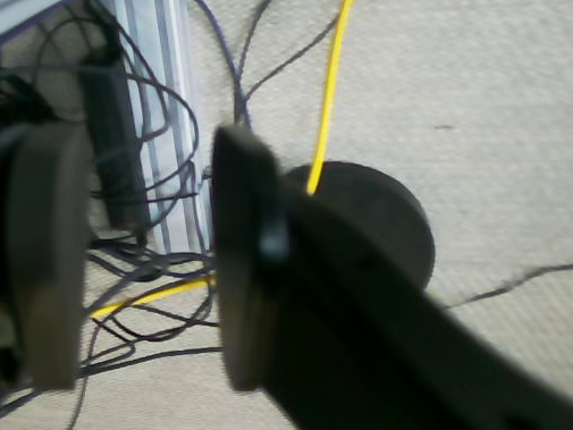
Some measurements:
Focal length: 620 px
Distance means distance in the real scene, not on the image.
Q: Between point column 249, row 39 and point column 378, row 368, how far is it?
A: around 23.3 inches
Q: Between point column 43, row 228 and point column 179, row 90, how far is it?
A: around 22.4 inches
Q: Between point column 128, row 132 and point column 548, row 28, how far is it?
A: around 15.8 inches
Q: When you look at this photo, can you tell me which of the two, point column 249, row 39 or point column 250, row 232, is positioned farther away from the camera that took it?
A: point column 249, row 39
